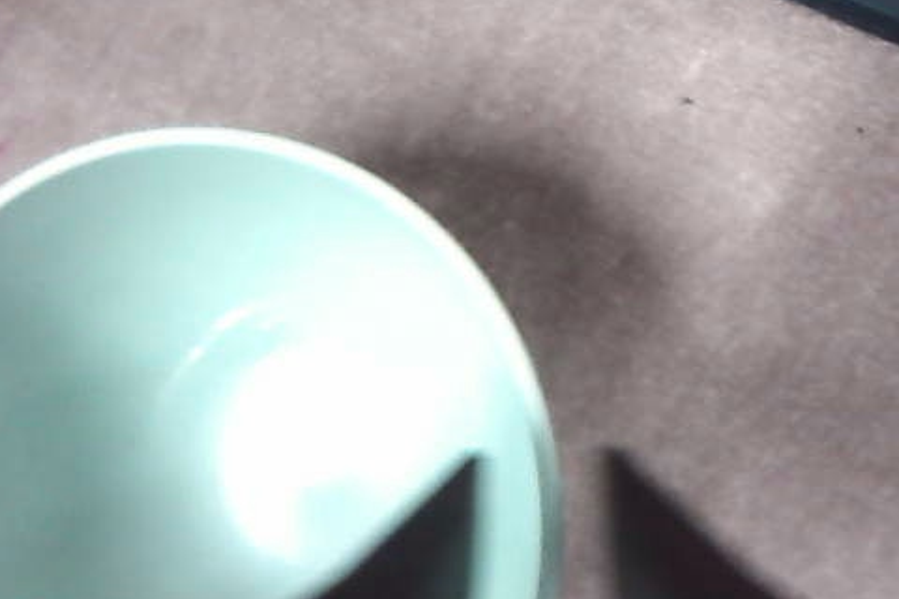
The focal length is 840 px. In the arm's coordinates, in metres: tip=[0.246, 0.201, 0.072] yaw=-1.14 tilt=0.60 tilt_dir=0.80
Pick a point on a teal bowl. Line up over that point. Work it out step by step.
Teal bowl: at (214, 352)
Spot straight below the gripper: (546, 477)
Error right in the picture: about -0.078 m
Error up in the picture: about 0.022 m
Picture right, in the arm's axes = (cos(yaw), sin(yaw)) = (cos(-1.14), sin(-1.14)) = (0.418, -0.909)
Picture up, in the arm's axes = (-sin(yaw), cos(yaw)) = (0.909, 0.418)
Move = error right * picture right + error up * picture up = -0.078 * (0.418, -0.909) + 0.022 * (0.909, 0.418) = (-0.013, 0.080) m
New position = tip + move = (0.246, 0.201) + (-0.013, 0.080) = (0.233, 0.281) m
Length of the move = sqrt((-0.013)^2 + 0.080^2) = 0.081 m
Already lined up (within 0.02 m)? 0.081 >= 0.02, so no
